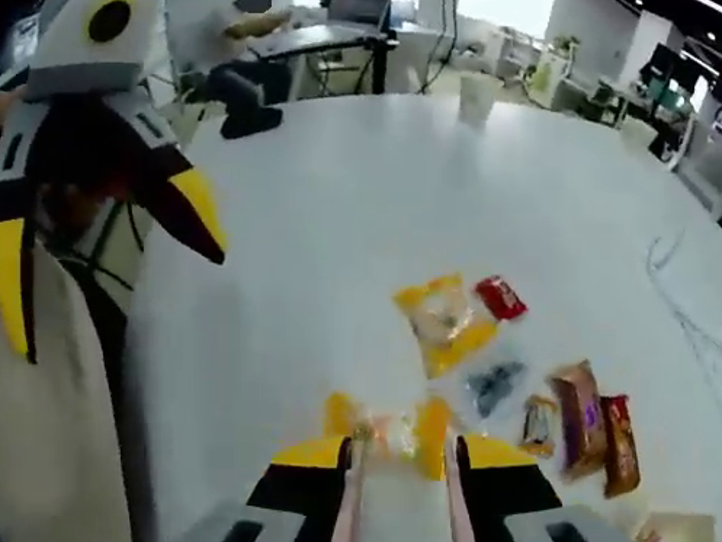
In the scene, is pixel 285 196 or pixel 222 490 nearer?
pixel 222 490

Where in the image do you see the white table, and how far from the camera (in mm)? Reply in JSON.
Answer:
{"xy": [371, 196], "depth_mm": 311}

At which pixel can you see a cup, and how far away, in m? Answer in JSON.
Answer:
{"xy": [480, 92], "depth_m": 0.425}

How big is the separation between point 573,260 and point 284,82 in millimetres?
1912

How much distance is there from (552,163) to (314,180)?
1.183 ft

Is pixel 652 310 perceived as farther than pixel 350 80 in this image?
No

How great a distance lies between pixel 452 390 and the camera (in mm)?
174

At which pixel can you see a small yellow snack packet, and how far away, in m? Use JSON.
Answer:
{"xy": [385, 429], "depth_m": 0.155}

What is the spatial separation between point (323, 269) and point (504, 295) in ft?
0.48

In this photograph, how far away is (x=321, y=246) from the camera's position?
265 mm

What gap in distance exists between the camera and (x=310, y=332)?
0.701ft

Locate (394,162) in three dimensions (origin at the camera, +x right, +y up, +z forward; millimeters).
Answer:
(38, 133, 358)

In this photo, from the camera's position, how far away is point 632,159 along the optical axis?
0.49 metres

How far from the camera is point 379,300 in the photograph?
0.23 m

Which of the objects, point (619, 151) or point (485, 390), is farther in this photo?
point (619, 151)

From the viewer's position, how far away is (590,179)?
0.38 meters

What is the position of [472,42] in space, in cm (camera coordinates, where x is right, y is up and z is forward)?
(151.4, 352.4, 350.0)

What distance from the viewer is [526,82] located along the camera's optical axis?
3080 mm

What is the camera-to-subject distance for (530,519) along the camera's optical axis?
0.149 ft

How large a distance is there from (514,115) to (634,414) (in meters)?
0.58
